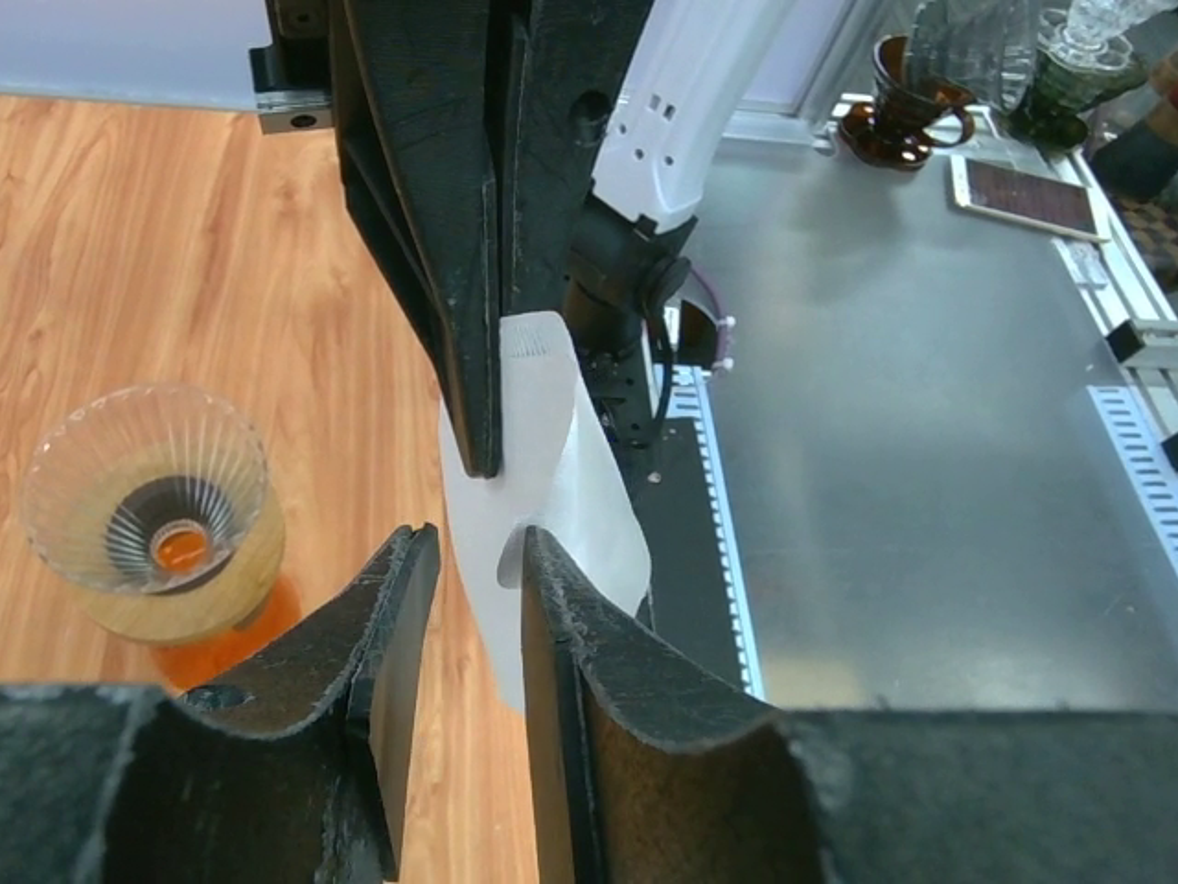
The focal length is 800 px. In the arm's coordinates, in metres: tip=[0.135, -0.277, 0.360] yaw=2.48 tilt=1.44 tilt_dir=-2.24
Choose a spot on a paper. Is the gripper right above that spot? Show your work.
Paper: pixel (558, 492)
Spot straight below the gripper: (431, 804)
Offset right in the picture ≈ 0.018 m
Offset up in the picture ≈ 0.017 m
Picture right, in the arm's axes = (cos(yaw), sin(yaw)) = (cos(2.48), sin(2.48)) = (-0.789, 0.614)
Picture up, in the arm's axes = (-sin(yaw), cos(yaw)) = (-0.614, -0.789)
Move = offset right × picture right + offset up × picture up = 0.018 × (-0.789, 0.614) + 0.017 × (-0.614, -0.789) = (-0.025, -0.002) m
Goal = tip + move = (0.135, -0.277) + (-0.025, -0.002) = (0.110, -0.279) m
Length of the move = √((-0.025)² + (-0.002)²) = 0.025 m
Lined up (within 0.02 m)? 0.025 ≥ 0.02, so no
